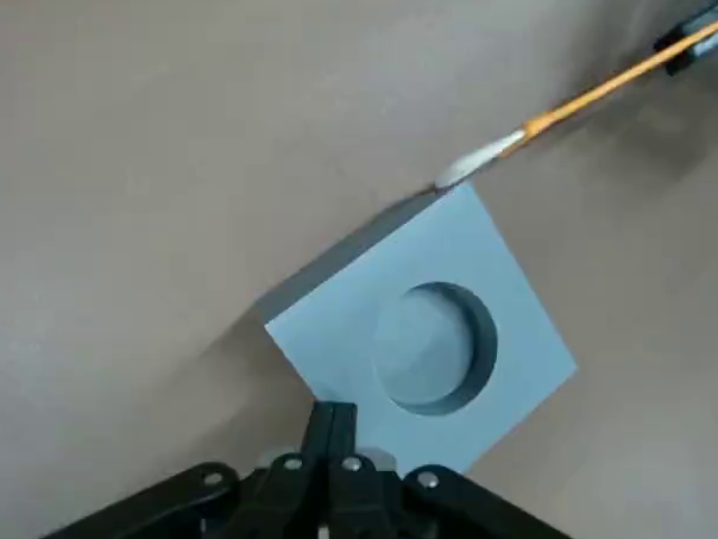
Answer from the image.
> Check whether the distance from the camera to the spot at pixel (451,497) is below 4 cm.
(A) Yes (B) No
B
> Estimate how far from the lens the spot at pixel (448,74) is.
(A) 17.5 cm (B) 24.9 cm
B
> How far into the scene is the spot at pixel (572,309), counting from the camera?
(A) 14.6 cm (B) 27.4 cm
B
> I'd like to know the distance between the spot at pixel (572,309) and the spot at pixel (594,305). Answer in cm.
1.6 cm.
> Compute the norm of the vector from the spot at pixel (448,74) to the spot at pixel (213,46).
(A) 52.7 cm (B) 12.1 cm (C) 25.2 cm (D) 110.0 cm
B
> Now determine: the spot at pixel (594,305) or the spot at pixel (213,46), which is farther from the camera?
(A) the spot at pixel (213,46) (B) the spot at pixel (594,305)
B
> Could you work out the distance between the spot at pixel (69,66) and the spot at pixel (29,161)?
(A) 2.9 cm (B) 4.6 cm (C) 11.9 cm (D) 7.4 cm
B
